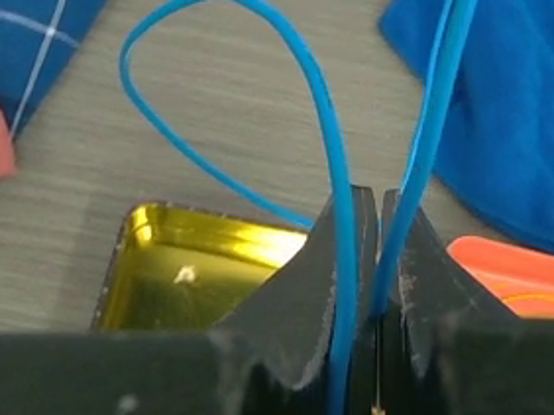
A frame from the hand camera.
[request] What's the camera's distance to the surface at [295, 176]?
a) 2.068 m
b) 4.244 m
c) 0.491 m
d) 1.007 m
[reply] c
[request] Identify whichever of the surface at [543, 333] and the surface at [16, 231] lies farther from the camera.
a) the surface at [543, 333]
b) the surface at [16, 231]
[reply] b
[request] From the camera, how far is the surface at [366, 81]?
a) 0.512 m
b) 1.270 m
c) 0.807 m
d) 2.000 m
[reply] a
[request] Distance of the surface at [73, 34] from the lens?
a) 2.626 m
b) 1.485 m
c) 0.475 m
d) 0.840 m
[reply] c
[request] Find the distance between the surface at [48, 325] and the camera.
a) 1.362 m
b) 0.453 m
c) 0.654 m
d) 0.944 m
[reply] b
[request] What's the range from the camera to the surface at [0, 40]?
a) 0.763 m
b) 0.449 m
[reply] b
